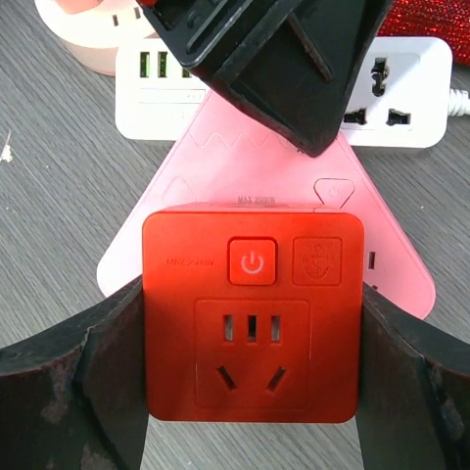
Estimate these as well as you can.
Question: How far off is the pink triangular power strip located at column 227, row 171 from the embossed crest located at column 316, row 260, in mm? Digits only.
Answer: 77

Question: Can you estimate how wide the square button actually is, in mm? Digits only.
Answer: 12

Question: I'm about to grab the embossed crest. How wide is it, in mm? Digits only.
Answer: 13

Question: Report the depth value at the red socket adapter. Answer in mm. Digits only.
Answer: 114

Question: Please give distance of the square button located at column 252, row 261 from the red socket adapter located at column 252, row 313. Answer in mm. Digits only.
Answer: 14

